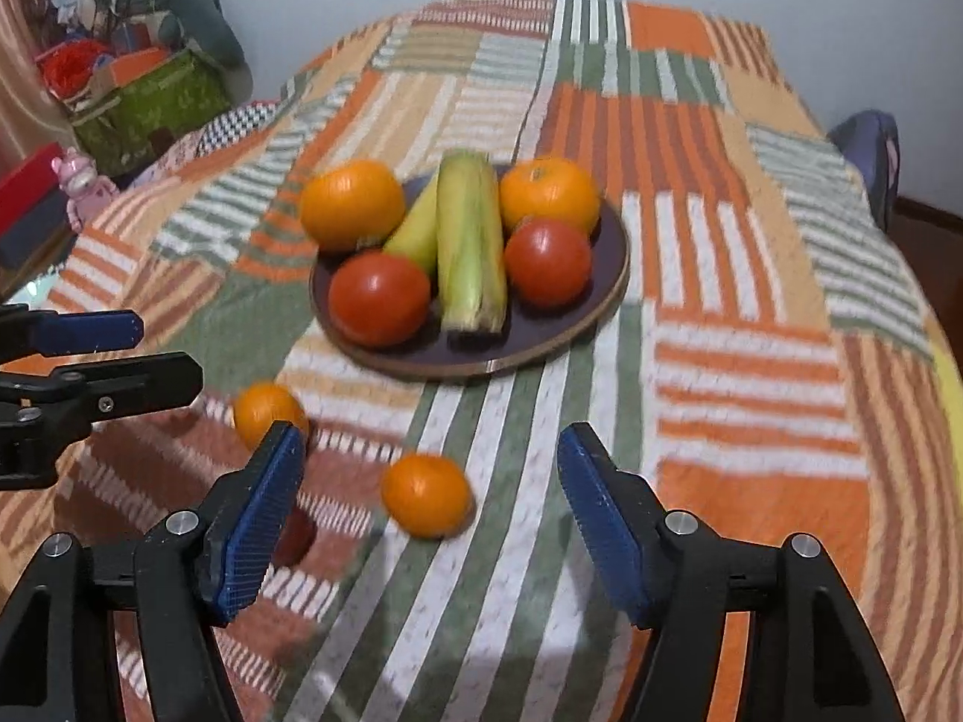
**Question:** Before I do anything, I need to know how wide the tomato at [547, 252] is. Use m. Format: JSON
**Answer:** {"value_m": 0.042}

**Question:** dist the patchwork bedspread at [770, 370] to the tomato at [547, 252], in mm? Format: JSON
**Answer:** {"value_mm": 131}

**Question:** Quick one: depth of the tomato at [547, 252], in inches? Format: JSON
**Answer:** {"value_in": 8.3}

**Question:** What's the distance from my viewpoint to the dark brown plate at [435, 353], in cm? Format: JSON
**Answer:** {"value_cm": 22.6}

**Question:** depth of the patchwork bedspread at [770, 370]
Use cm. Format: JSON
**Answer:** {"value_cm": 18.3}

